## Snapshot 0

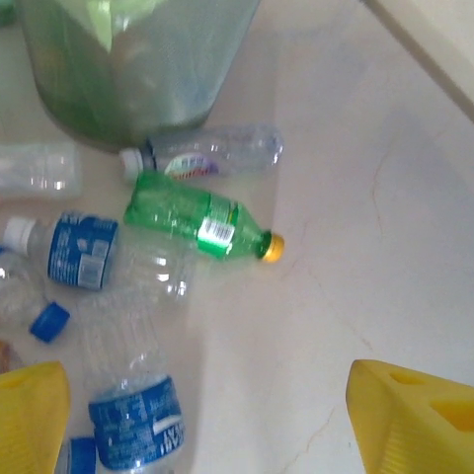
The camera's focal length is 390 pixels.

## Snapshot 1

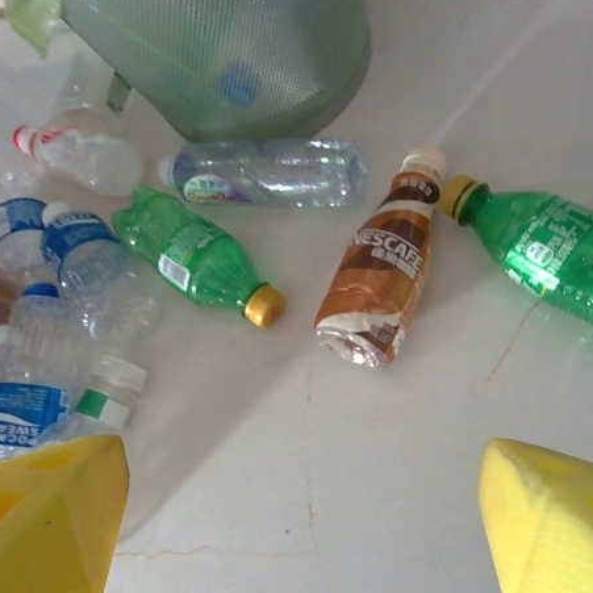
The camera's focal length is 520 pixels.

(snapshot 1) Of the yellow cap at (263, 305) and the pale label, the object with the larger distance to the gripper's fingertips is the pale label.
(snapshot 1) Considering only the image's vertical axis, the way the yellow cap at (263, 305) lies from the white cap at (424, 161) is down.
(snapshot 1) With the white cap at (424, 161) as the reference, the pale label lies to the left in the picture.
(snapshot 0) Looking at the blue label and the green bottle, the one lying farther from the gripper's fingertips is the green bottle.
